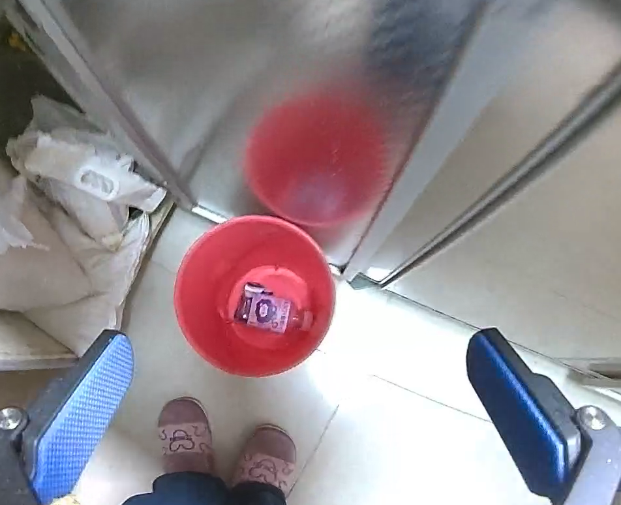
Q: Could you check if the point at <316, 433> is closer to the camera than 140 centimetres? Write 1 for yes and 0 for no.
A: 1
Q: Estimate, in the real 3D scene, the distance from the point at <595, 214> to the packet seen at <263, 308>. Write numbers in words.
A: Fifty-five centimetres
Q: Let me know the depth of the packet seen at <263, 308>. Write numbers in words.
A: Sixty-six centimetres
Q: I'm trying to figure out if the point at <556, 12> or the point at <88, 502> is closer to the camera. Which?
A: The point at <556, 12>
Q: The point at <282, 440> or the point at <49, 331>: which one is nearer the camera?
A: The point at <49, 331>
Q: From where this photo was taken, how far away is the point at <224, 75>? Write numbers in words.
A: Twenty-three centimetres
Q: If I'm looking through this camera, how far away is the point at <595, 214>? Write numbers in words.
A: Eighteen centimetres
